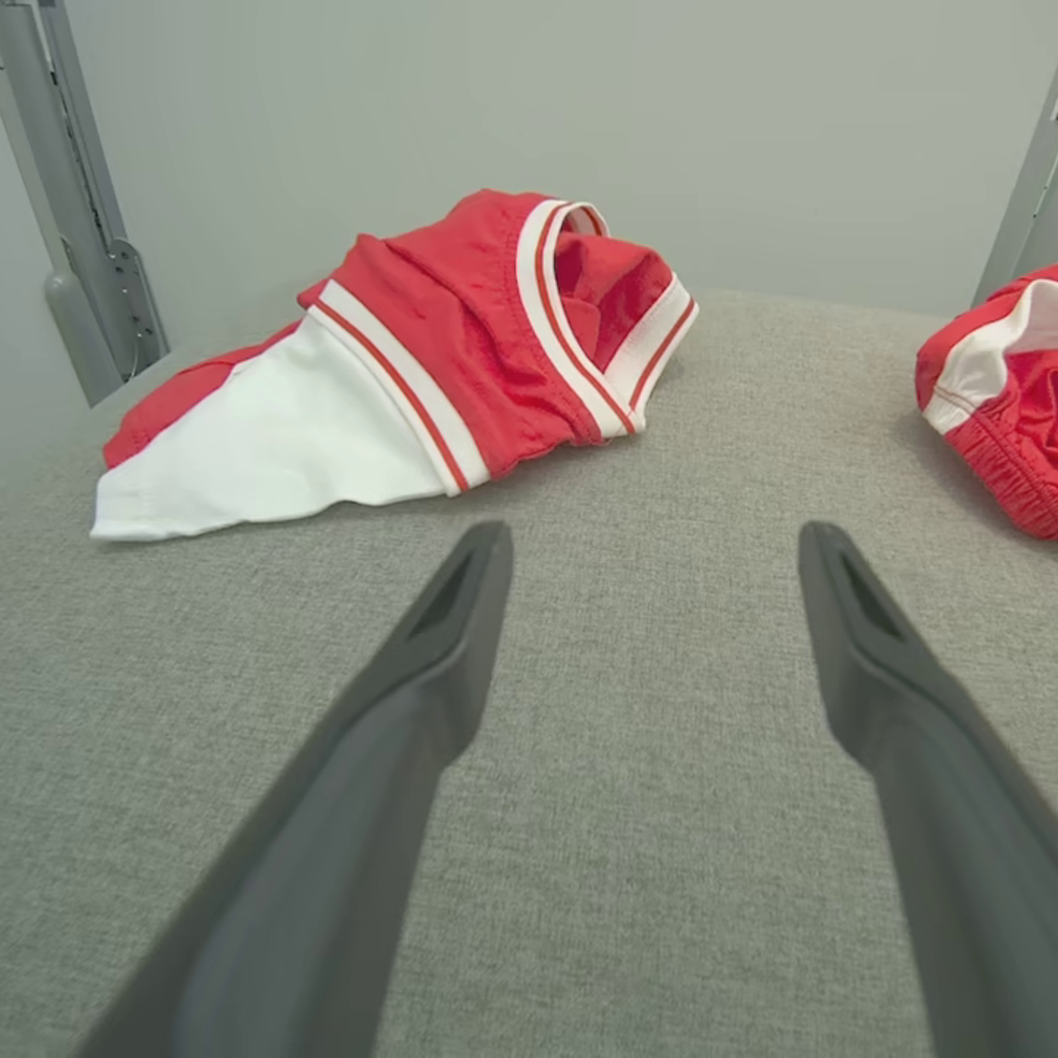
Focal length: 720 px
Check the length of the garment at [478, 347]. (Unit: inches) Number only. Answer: 9.7
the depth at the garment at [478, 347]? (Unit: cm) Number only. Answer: 28.6
